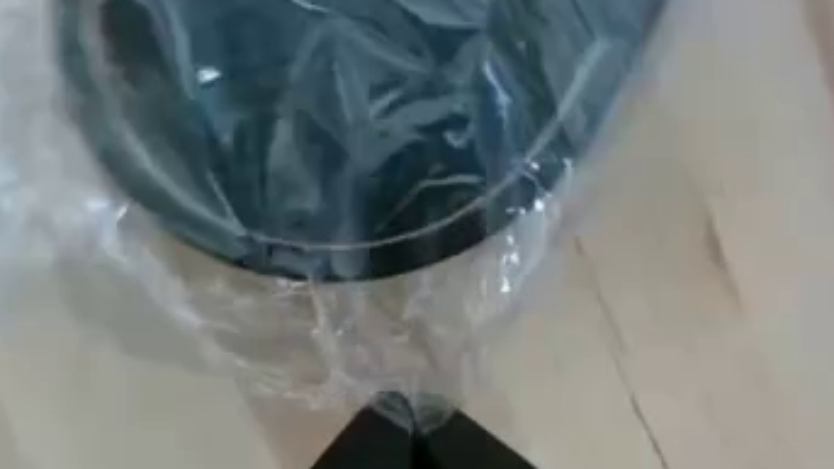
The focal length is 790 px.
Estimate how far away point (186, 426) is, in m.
0.153
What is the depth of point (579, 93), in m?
0.130
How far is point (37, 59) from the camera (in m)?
0.138
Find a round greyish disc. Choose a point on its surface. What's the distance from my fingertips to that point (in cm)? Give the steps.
Where the fingertips would meet: at (408, 421), depth ≈ 10.9 cm
Round greyish disc: at (356, 42), depth ≈ 12.8 cm
Ahead = object depth - fingertip depth = 12.8 - 10.9 = 1.9 cm
Right of the fingertips ≈ -0.7 cm
Down from the fingertips ≈ -5.8 cm
Total distance = √(ahead² + right² + down²) = √(1.9² + (-0.7)² + (-5.8)²) = 6.1 cm
